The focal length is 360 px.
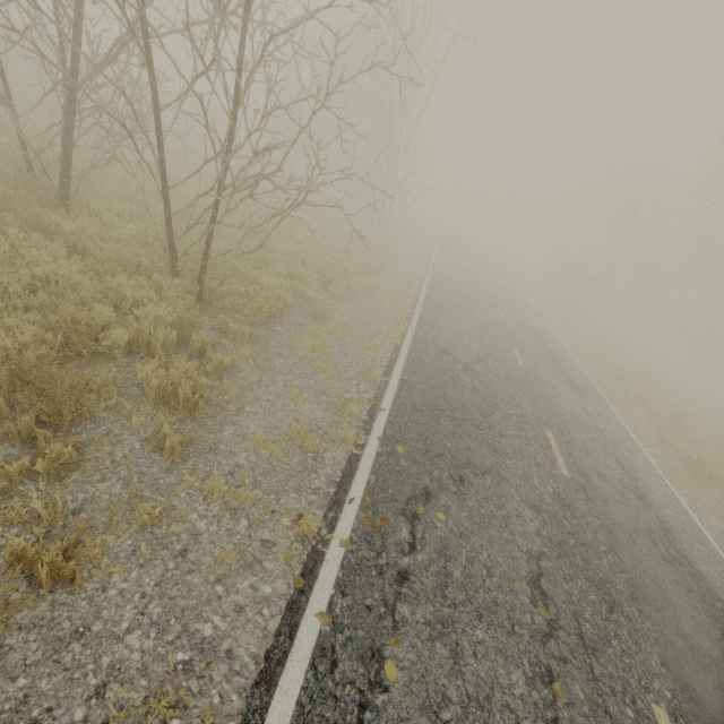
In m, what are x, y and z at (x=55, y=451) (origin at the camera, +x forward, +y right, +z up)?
(3.38, -2.85, -0.84)

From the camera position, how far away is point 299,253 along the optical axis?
10.8 metres

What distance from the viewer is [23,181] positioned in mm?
7949

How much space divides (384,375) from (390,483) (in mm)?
2989

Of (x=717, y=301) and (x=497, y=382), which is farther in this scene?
(x=717, y=301)

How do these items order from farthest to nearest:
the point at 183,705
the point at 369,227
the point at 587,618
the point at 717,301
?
the point at 717,301
the point at 369,227
the point at 587,618
the point at 183,705

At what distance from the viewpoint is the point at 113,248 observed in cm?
668

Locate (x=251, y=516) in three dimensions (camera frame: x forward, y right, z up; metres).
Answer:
(3.87, -1.18, -1.65)

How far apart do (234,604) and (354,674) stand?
1143mm

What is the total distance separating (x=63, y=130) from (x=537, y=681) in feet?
37.6

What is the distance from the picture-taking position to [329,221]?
1805 cm

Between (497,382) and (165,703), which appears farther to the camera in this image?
(497,382)

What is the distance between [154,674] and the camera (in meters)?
2.59

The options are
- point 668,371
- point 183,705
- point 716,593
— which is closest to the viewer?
point 183,705

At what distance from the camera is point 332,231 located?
15266 millimetres

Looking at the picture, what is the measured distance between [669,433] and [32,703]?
52.4ft

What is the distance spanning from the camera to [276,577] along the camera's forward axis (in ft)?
11.2

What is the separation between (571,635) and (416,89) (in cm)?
2754

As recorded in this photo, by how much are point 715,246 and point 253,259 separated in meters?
30.6

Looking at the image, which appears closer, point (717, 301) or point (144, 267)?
point (144, 267)

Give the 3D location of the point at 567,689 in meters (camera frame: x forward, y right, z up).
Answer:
(3.47, 1.97, -3.14)

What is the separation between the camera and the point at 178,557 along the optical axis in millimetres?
3262

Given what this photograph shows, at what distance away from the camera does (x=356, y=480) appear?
4.70 m
